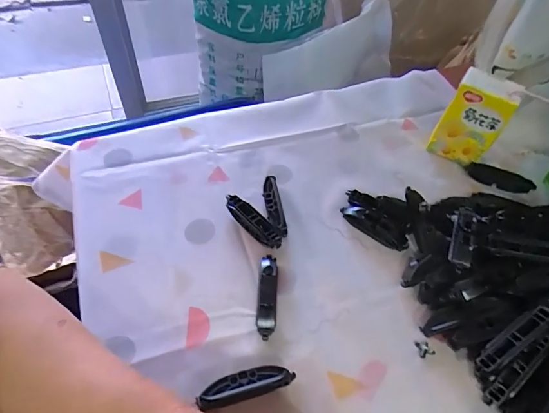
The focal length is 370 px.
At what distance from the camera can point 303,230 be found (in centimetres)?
41.9

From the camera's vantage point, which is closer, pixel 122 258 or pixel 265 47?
pixel 122 258

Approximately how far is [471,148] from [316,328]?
0.997ft

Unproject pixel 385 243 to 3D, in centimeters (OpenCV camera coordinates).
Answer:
(12.1, 4.1, 40.9)

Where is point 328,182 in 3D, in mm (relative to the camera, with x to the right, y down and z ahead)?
(67, -30, 461)

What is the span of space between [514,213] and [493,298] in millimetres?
114

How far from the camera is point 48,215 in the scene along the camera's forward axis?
73.4 centimetres

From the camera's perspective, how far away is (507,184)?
1.537 ft

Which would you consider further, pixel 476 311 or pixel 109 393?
pixel 476 311

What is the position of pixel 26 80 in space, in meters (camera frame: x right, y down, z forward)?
(-0.901, -0.456, 1.360)

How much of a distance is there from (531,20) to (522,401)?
37.1 centimetres

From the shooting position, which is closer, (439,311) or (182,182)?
(439,311)

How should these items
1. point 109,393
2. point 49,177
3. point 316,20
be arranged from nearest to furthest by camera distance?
point 109,393 → point 49,177 → point 316,20

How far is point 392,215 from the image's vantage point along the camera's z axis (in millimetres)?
415

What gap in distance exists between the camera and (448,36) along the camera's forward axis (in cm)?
95.0

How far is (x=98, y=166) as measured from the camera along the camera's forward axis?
447 mm

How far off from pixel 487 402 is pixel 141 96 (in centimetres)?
127.0

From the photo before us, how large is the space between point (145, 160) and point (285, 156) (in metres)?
0.173

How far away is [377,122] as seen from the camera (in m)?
0.521

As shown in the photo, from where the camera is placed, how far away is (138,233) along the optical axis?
15.44 inches

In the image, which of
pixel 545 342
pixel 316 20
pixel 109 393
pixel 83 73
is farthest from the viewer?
pixel 83 73

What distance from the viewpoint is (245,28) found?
865 mm

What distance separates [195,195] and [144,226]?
6.6cm
